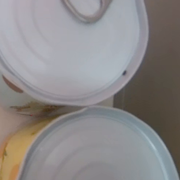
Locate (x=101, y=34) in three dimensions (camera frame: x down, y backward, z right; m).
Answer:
(-0.022, -0.111, 0.004)

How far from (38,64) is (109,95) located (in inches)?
1.30

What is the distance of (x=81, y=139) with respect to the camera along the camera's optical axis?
3.93 inches

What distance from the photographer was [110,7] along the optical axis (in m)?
0.12

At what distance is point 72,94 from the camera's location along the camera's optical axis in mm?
102

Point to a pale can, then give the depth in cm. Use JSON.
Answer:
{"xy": [64, 15], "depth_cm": 10.5}

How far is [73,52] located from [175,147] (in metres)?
0.07

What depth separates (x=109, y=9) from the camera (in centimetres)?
11.5

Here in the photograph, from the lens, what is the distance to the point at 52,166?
0.09 metres

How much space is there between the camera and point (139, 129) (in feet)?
0.37

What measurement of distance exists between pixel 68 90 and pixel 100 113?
0.02m

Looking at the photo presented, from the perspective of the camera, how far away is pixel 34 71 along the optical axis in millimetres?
96

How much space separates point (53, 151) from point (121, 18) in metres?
0.06

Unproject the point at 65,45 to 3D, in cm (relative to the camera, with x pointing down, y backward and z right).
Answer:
(-1.7, -10.3, -1.1)

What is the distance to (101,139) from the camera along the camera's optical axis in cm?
10.4
